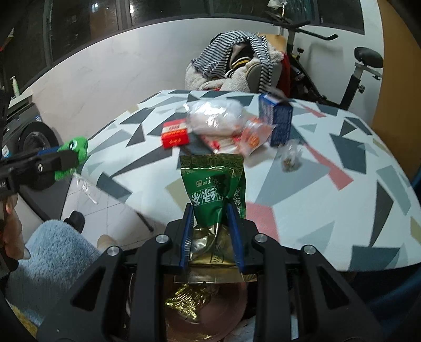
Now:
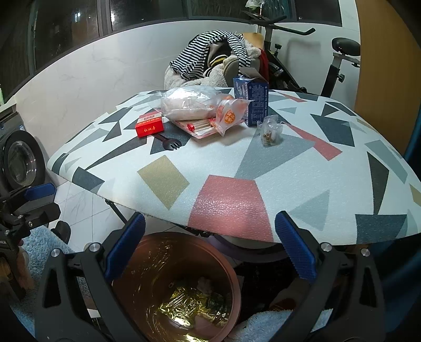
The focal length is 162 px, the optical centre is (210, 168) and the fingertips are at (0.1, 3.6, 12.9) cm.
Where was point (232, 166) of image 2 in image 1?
[254, 190]
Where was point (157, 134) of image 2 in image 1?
[182, 147]
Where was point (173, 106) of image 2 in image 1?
[199, 123]
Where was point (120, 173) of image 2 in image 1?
[148, 186]
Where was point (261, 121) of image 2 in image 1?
[283, 143]
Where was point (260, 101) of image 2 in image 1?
[284, 123]
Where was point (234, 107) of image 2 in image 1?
[259, 131]
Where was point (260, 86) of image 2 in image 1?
[285, 110]
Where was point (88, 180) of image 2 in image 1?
[115, 188]
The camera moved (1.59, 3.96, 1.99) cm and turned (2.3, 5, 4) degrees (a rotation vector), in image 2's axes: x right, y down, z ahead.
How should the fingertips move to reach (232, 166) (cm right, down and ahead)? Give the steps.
Same point in image 1: (254, 190)
Lens distortion: small
With the camera's turn undone = (254, 190) rotated by (-2.3, -5, -4) degrees = (241, 194)
Parallax in y = 194 − 166 = 28 px
Pixels from centre = 194 − 168 = 26 px
Depth = (focal length × move down − pixels from centre × move ahead) / parallax = (162 × 3.96 − 26 × 1.99) / 28 = (641.52 − 51.74) / 28 = 589.78 / 28 = 21.1 cm
Right of the camera = (x − centre x) × depth / focal length = (232 − 210) × 21.1 / 162 = 2.9 cm
Down from the camera = (y − centre y) × depth / focal length = (166 − 168) × 21.1 / 162 = -0.3 cm
From the fingertips = (right, down, depth) − fingertips = (2.9, -0.3, 21.1) − (0.1, 3.6, 12.9) = (2.8, -3.9, 8.2) cm
Would closing now pinch that exact spot? no
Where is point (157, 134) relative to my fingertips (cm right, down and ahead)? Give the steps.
Same point in image 1: (182, 147)
Lens distortion: small
With the camera's turn undone = (182, 147) rotated by (-2.3, -5, -4) degrees = (166, 156)
Parallax in y = 156 − 134 = 22 px
Pixels from centre = 156 − 168 = -12 px
Depth = (focal length × move down − pixels from centre × move ahead) / parallax = (162 × 3.96 − (-12) × 1.99) / 22 = (641.52 − (-23.88)) / 22 = 665.4 / 22 = 30.2 cm
Right of the camera ≈ -10.4 cm
Down from the camera ≈ -6.7 cm
From the fingertips = (right, down, depth) − fingertips = (-10.4, -6.7, 30.2) − (0.1, 3.6, 12.9) = (-10.5, -10.3, 17.3) cm
Would closing now pinch that exact spot? no
